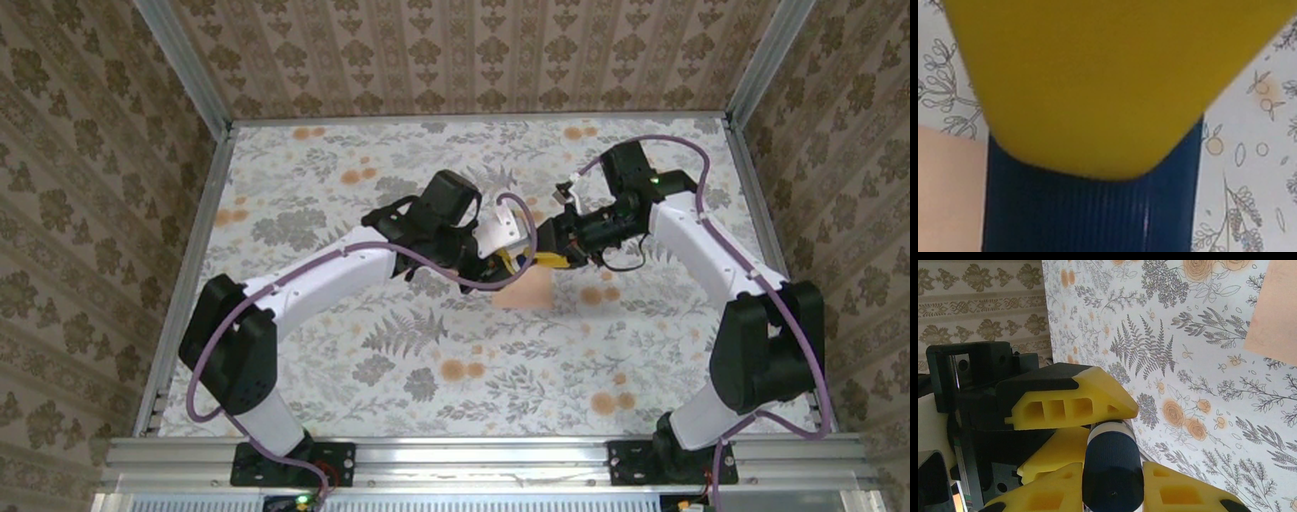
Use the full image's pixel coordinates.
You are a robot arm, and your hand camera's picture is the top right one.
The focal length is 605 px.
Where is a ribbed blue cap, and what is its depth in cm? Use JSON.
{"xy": [1093, 235], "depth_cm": 6.3}
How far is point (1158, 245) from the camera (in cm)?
6.5
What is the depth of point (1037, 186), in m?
0.064
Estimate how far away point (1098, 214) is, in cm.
6.3
